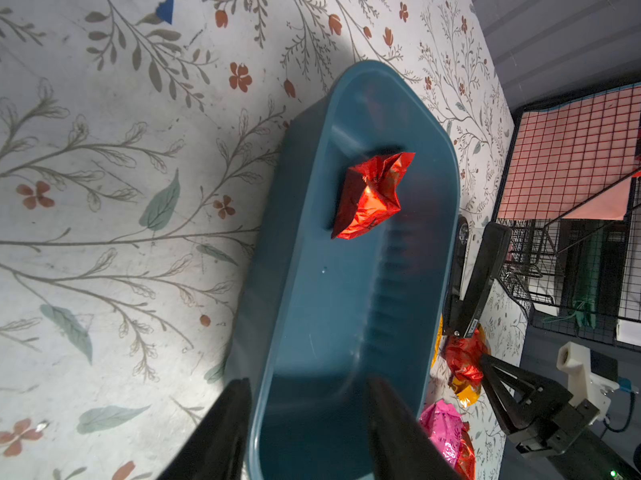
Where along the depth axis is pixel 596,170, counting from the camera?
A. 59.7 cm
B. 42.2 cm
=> B
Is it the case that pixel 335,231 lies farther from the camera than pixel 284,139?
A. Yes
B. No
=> A
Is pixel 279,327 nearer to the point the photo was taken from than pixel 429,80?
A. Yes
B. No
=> A
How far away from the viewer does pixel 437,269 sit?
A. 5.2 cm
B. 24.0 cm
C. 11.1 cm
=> B
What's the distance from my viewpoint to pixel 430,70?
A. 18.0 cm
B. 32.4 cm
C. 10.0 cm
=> B
